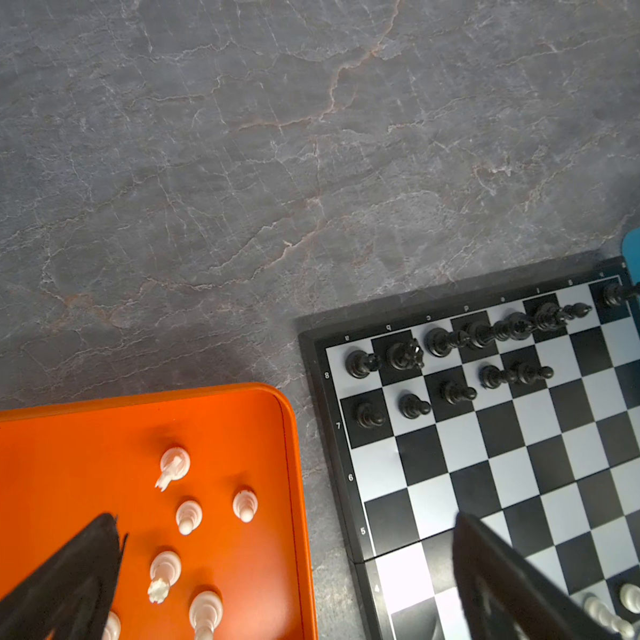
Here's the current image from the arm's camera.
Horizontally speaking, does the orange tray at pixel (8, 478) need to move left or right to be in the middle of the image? right
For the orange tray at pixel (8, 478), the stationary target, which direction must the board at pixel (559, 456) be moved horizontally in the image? left
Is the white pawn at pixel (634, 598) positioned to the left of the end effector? no
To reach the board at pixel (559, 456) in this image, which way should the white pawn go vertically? up
